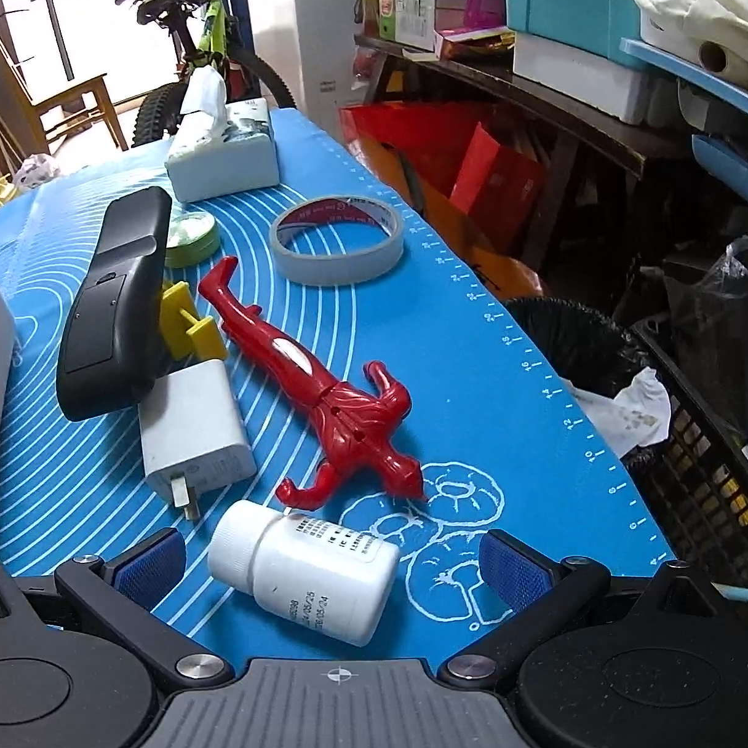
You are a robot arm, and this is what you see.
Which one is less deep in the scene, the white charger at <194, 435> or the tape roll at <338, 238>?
white charger
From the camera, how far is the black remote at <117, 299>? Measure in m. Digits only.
0.189
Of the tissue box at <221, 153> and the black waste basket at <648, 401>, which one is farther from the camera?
black waste basket
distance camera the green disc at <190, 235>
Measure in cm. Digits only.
28.8
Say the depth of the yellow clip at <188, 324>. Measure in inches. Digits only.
8.8
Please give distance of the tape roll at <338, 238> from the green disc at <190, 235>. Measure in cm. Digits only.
10.2
